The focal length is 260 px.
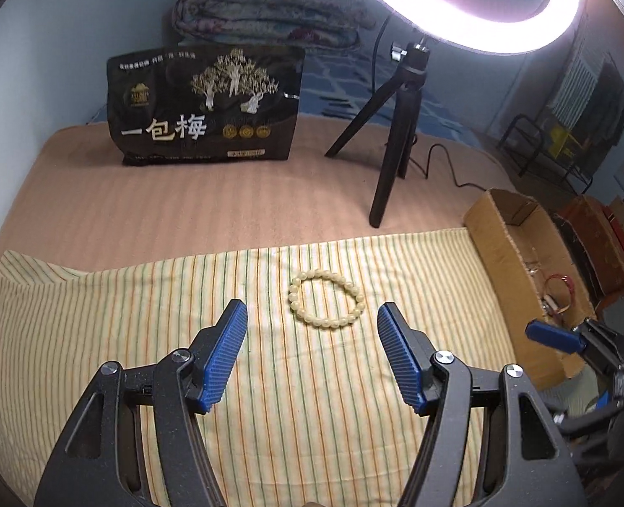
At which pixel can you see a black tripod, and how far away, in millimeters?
[397, 142], 236 millimeters

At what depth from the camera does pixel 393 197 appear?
0.316 metres

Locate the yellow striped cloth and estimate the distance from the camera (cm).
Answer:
(99, 310), 16.0 cm

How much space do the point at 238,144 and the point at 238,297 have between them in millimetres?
179

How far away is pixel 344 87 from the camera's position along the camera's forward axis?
22.18 inches

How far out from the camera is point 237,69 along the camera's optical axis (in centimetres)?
20.9

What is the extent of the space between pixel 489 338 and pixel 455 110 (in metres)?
1.833

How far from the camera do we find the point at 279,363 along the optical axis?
0.178 metres

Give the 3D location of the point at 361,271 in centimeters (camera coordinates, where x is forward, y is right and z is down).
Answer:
(23.7, 4.6, 1.7)

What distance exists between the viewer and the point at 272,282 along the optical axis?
0.705 ft

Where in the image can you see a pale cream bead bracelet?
(326, 303)

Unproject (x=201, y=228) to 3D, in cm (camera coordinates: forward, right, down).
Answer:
(23.3, -10.7, -2.3)

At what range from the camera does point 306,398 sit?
6.58 inches

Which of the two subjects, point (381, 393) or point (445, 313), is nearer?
point (381, 393)

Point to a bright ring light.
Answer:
(467, 38)

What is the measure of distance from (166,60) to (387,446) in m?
0.407

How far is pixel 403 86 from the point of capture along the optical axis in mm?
203

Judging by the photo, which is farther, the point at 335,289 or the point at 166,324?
the point at 335,289

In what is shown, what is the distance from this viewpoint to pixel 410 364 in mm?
75

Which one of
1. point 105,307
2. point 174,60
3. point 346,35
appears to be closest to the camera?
point 105,307

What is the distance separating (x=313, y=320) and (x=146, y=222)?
18.8 cm
